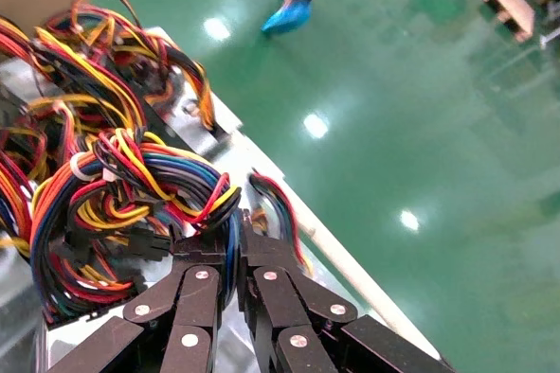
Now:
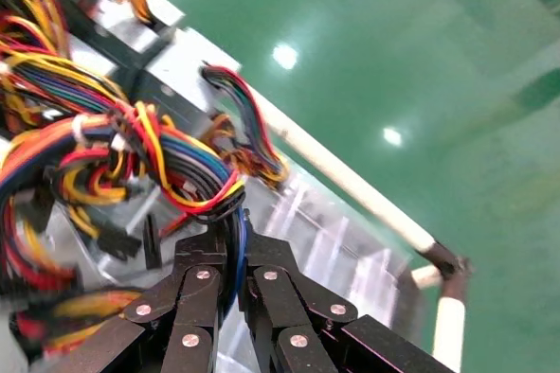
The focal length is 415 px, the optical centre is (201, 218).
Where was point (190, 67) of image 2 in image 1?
[241, 173]
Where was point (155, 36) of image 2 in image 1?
[215, 141]
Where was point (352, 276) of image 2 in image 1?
hidden
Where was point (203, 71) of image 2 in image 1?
[251, 178]
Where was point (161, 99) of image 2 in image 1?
hidden
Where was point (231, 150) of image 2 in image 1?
hidden
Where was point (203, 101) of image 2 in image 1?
[247, 201]
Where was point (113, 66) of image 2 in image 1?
hidden
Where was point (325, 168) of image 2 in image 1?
[346, 263]
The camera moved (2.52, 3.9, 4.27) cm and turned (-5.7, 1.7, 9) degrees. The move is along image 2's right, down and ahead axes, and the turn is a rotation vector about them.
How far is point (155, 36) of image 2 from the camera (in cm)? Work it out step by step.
Same point in image 1: (215, 141)
Lens distortion: small
Corrected for the turn = (215, 141) rotated by (5.7, -1.7, -9) degrees = (187, 97)
Shift in y = 97 - 36 = 61 px
Pixels from centre = 97 - 218 = -121 px
Depth = (focal length · move down - pixels from centre · move ahead) / shift = (415 · 3.9 - (-121) · 4.27) / 61 = (1618.5 - (-516.67)) / 61 = 2135.17 / 61 = 35.0 cm
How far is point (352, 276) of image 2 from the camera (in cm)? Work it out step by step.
Same point in image 1: hidden, so can't triangulate
Estimated depth ≈ 54.0 cm
